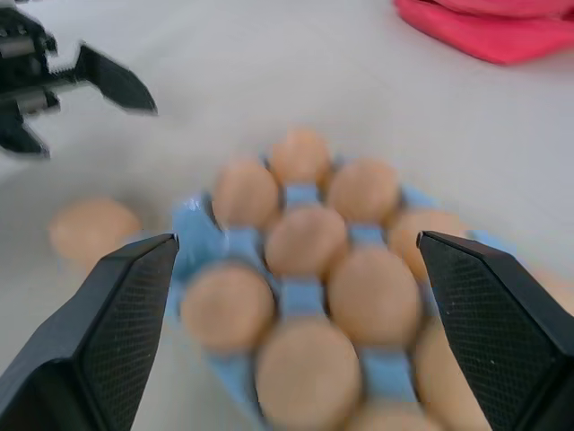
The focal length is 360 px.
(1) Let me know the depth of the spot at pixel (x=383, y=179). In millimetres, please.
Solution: Roughly 190 millimeters from the viewpoint.
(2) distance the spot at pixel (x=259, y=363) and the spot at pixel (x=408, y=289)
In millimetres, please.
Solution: They're about 65 millimeters apart.
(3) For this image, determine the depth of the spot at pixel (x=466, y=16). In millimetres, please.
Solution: Maybe 369 millimeters.
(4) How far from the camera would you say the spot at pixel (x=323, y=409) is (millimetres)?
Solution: 114 millimeters or so.
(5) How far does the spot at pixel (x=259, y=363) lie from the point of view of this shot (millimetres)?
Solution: It's roughly 130 millimeters from the lens.
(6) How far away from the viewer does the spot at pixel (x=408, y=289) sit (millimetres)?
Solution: Looks like 141 millimeters.
